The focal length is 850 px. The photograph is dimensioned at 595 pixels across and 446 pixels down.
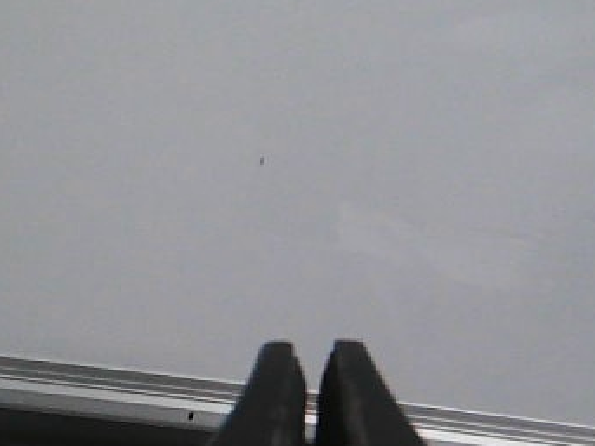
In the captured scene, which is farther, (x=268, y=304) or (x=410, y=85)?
(x=268, y=304)

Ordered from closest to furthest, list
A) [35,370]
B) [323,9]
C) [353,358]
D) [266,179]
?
1. [353,358]
2. [323,9]
3. [266,179]
4. [35,370]

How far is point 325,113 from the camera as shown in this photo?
0.267 m

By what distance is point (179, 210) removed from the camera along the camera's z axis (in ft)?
0.924

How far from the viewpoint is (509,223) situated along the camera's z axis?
0.281 metres

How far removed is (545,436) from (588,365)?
0.032 meters

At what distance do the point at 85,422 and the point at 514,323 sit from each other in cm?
15.7

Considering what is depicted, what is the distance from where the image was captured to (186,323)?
299 mm

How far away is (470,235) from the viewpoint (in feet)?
0.928

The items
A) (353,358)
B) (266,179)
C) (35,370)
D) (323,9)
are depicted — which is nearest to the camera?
(353,358)

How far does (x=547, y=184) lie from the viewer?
10.83 inches

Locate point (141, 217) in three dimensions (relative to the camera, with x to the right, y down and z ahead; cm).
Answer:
(-5.1, -0.2, 28.3)

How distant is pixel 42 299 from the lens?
0.971 feet

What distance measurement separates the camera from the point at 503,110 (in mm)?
265

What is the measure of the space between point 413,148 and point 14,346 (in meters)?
0.154

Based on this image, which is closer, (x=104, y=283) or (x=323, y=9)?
(x=323, y=9)

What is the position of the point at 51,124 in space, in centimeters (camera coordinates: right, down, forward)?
(-7.8, -3.1, 27.1)

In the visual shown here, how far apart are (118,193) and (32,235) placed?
1.31 inches

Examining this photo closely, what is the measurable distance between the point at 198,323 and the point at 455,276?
0.089 m

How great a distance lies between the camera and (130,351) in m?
0.304

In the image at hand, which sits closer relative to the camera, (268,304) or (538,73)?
(538,73)

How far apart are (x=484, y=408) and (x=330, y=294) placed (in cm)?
7.2

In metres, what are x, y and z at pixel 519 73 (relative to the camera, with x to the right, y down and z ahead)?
(0.069, -0.046, 0.261)
